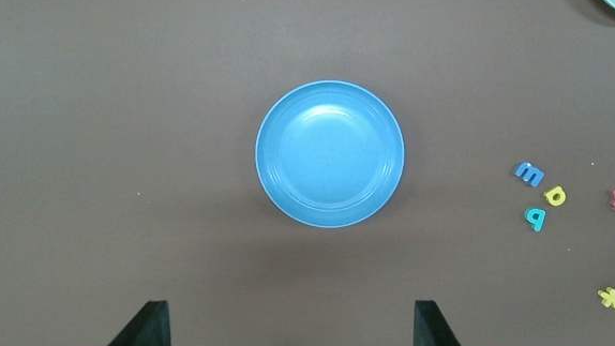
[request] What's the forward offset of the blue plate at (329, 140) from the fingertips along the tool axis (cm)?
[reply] ~40.5 cm
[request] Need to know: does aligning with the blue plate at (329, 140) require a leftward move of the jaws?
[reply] nope
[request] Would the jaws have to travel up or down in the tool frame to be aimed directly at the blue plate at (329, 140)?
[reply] up
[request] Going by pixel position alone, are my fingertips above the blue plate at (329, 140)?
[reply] nope
